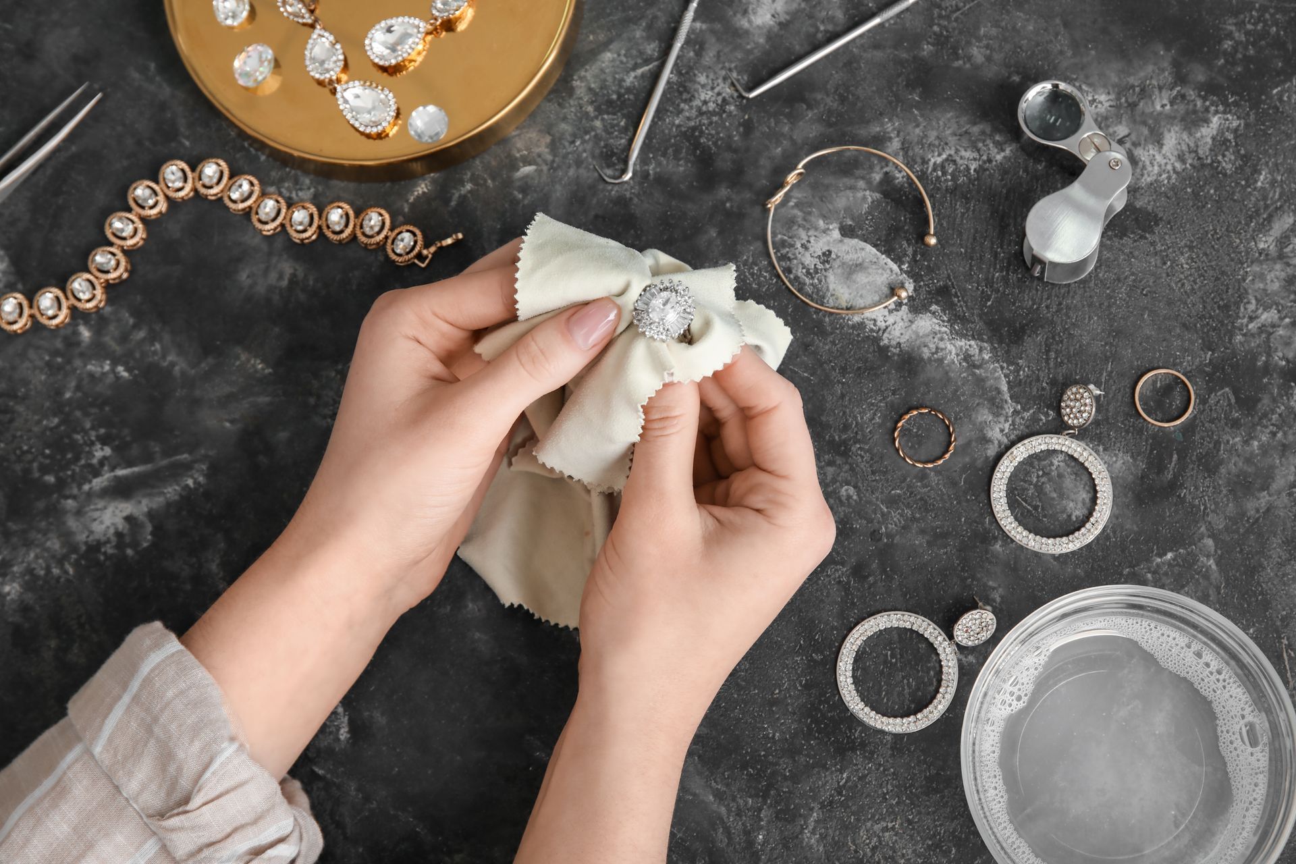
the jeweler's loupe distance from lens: 36.1 cm
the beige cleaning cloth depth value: 31.3 cm
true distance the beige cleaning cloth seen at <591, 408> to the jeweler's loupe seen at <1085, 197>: 17.6 cm
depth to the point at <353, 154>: 36.9 cm
